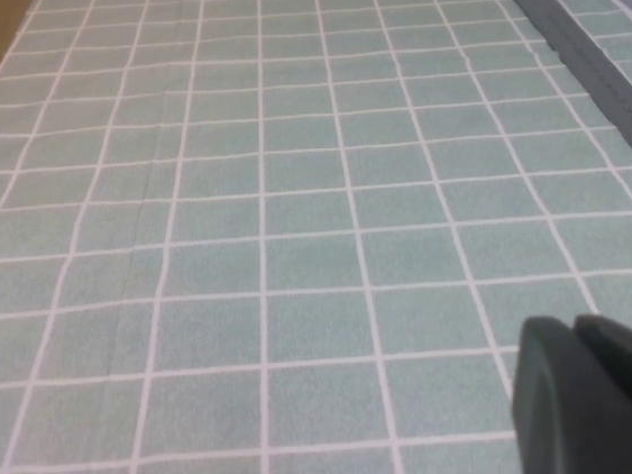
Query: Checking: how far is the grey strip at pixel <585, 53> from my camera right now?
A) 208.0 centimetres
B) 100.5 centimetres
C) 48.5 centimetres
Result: C
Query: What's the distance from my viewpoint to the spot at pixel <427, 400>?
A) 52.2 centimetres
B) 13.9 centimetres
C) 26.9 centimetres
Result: C
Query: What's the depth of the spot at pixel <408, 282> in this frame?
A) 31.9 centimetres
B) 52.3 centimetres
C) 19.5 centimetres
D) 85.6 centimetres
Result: A
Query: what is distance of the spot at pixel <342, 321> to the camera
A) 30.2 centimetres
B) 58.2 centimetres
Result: A
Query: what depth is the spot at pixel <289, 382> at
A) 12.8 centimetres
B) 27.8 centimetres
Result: B
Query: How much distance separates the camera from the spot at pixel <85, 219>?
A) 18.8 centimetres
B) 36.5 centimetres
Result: B
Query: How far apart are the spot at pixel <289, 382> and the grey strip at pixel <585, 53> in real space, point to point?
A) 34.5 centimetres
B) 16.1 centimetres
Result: A
